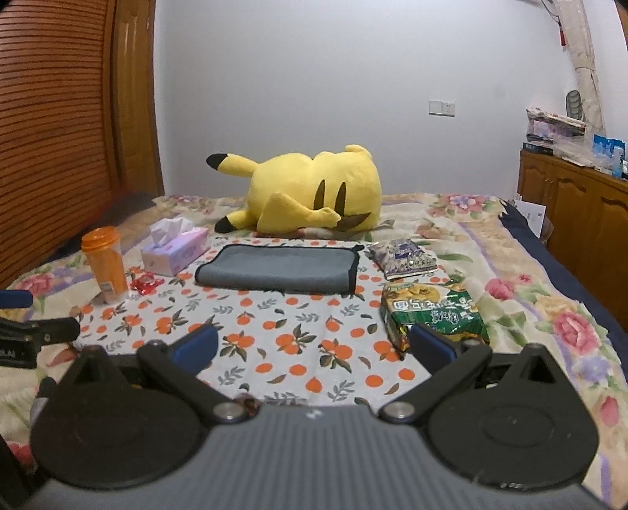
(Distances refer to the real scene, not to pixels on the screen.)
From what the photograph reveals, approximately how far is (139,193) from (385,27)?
1.70 m

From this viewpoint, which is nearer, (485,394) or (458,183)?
(485,394)

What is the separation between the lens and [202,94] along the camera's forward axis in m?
1.70

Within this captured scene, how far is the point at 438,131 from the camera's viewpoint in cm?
160.6

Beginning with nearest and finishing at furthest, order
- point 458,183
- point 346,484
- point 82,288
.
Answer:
point 346,484, point 82,288, point 458,183

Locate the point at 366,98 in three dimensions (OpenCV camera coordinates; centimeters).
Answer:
(31.3, -98.6, 159.9)

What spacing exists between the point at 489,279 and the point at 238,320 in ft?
1.70

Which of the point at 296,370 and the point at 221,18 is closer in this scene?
the point at 296,370

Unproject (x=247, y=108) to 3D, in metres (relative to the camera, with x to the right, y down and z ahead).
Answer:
(-0.452, -0.989, 1.718)

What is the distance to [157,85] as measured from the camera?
1.69 metres

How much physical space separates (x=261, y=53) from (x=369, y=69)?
708 mm

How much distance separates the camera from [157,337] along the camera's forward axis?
1.268 ft

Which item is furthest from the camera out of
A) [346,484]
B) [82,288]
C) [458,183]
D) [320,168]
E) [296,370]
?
[458,183]

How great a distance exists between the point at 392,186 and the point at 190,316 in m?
1.64

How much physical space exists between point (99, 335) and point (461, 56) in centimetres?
216.0

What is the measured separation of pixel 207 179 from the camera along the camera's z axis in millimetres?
1976

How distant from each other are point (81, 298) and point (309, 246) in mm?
572

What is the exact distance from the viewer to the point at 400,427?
5.0 centimetres

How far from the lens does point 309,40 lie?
57.96 inches

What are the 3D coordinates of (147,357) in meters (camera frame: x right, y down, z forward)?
(-0.051, 0.031, 0.073)

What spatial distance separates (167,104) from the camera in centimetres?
175.4

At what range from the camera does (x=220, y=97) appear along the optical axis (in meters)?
1.70

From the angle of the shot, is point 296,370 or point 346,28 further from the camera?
point 346,28
